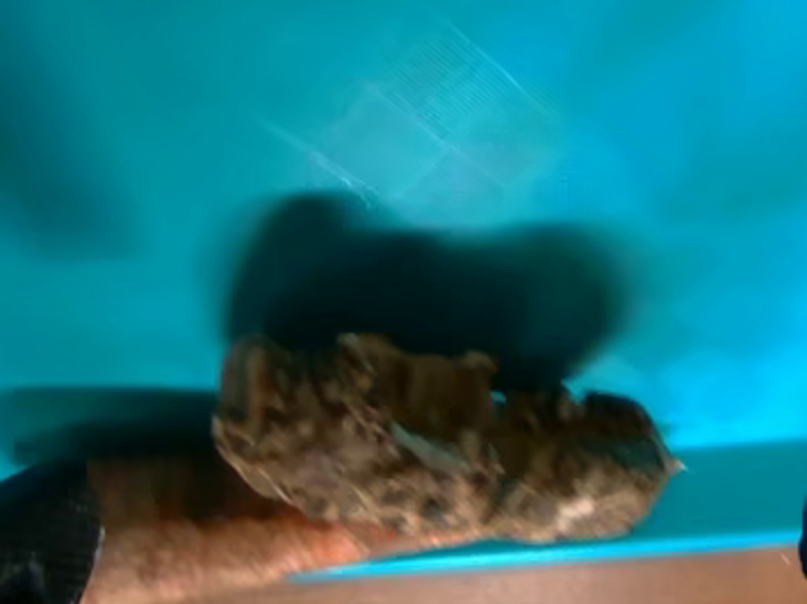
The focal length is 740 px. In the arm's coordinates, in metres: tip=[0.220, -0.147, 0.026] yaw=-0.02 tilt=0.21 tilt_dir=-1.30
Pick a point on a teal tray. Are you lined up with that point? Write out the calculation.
Teal tray: at (751, 94)
Spot straight below the gripper: (440, 389)
Error right in the picture ≈ 0.043 m
Error up in the picture ≈ 0.039 m
Picture right, in the arm's axes = (cos(yaw), sin(yaw)) = (cos(-0.02), sin(-0.02)) = (1.000, -0.020)
Picture up, in the arm's axes = (-sin(yaw), cos(yaw)) = (0.020, 1.000)
Move = error right × picture right + error up × picture up = 0.043 × (1.000, -0.020) + 0.039 × (0.020, 1.000) = (0.044, 0.038) m
Target = tip + move = (0.220, -0.147) + (0.044, 0.038) = (0.264, -0.109) m
Length of the move = √(0.044² + 0.038²) = 0.058 m
Lined up (within 0.02 m)? 0.058 ≥ 0.02, so no
